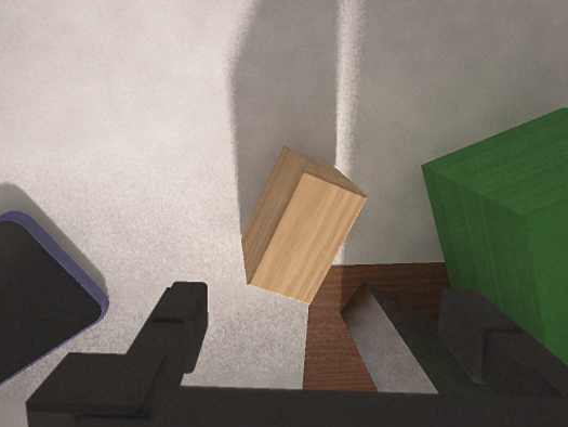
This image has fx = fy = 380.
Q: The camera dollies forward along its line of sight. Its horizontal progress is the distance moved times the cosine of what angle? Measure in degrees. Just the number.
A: 66
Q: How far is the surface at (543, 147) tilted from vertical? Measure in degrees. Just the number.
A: 0
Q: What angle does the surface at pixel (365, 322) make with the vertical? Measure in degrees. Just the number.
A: 0
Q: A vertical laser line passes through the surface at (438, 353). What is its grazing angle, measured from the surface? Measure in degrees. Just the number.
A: 0
